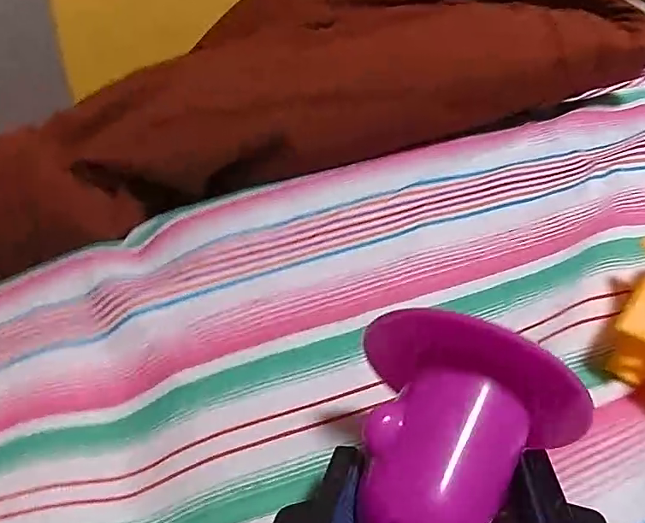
Depth to the surface at (8, 255), please. In cm, please. Just the number.
=> 26.9
What's the camera depth reading for the surface at (78, 335)? In cm, please. Just the number.
=> 21.1
Pick the farther one: the surface at (14, 139) or the surface at (420, 448).
=> surface at (14, 139)
Which is the far one, the surface at (280, 379) or the surface at (440, 130)?
=> surface at (440, 130)
The surface at (480, 375) is how far from the camera? In cm, please. Just the number.
=> 10.0
Tell me how far it is between the surface at (420, 448) and the surface at (14, 139). In cm, please. Just the number.
=> 29.9
Distance, the surface at (280, 379) to the surface at (8, 255)? In cm, please. Just the number.
=> 20.6
